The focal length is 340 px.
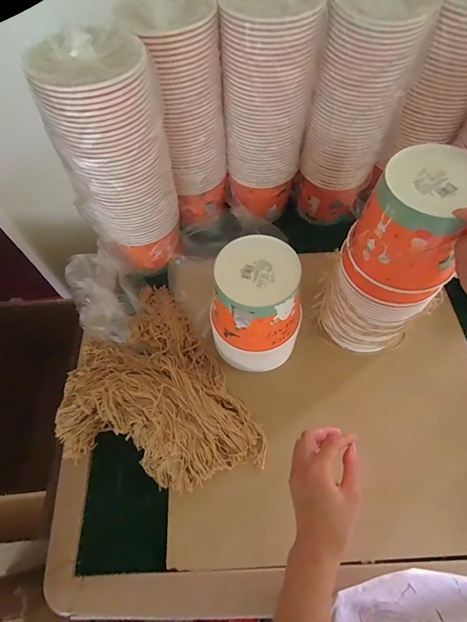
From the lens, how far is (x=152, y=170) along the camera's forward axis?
0.56m

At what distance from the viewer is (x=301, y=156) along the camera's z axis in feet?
2.37

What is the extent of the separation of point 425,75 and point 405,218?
35.7 centimetres

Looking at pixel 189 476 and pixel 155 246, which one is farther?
pixel 155 246

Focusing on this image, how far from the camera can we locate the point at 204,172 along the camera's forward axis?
2.300 feet

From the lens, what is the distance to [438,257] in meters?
0.44

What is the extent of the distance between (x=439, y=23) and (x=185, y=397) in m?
0.72

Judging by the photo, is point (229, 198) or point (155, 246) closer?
point (155, 246)

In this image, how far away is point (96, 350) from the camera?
0.68m

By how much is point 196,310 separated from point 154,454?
0.922ft

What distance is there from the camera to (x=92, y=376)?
638 millimetres

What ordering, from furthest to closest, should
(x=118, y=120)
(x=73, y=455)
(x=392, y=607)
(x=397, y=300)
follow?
1. (x=73, y=455)
2. (x=397, y=300)
3. (x=118, y=120)
4. (x=392, y=607)

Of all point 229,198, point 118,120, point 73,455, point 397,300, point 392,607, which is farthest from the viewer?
point 229,198

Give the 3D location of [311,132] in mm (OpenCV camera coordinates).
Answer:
(152, -347, 662)

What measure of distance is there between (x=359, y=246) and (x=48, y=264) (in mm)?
1167

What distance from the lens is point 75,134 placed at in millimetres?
474

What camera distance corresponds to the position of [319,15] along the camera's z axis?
51.5cm

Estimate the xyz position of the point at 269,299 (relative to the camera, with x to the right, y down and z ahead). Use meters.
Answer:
(0.051, -0.016, 0.486)

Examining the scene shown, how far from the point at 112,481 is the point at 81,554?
0.11m

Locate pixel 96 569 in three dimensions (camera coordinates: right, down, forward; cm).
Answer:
(-22.1, 41.8, 55.1)

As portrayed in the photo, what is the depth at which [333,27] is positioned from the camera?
532 millimetres

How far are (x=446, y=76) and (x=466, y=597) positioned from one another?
73.0cm

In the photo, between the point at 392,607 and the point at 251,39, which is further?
the point at 251,39
